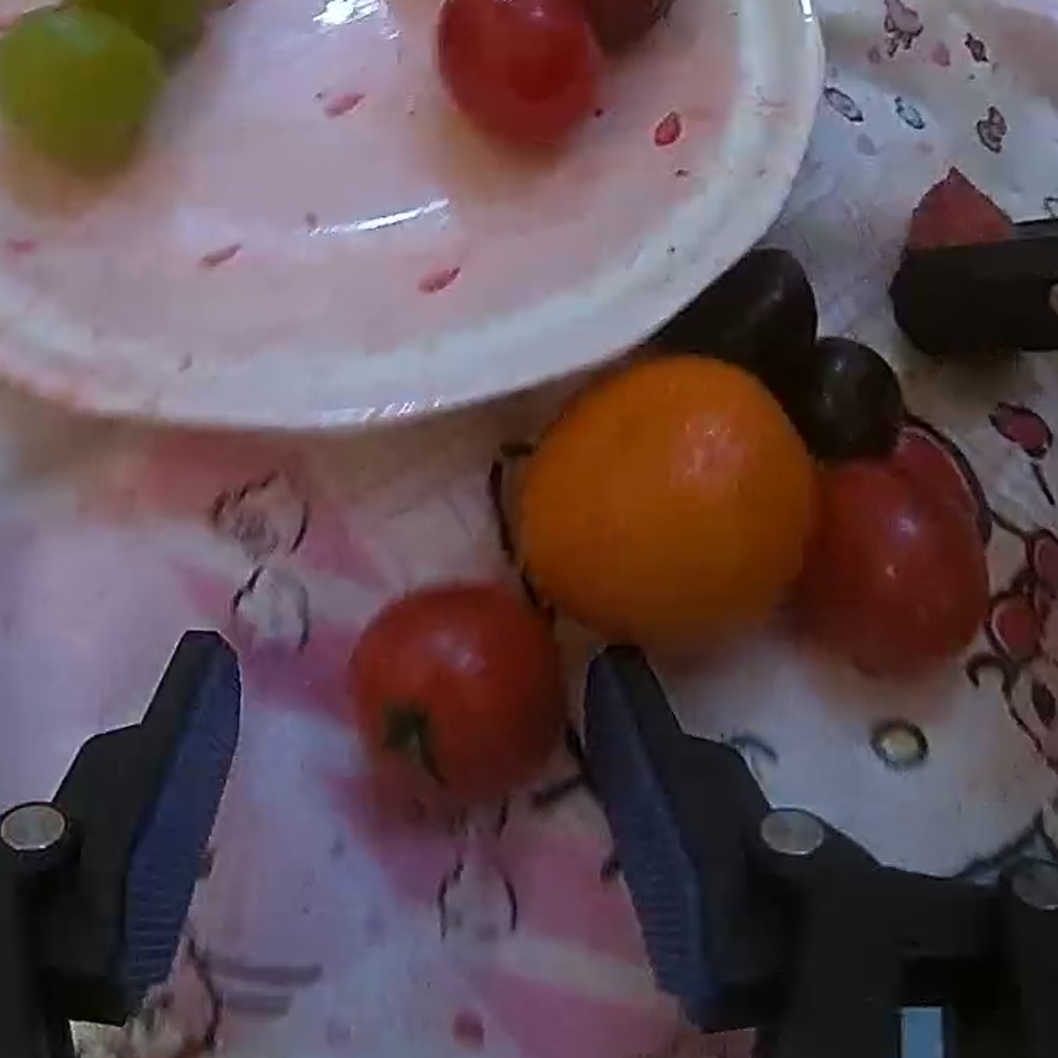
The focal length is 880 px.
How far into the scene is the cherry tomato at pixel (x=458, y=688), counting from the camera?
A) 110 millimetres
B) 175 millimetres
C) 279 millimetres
A
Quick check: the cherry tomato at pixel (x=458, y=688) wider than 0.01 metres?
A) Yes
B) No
A
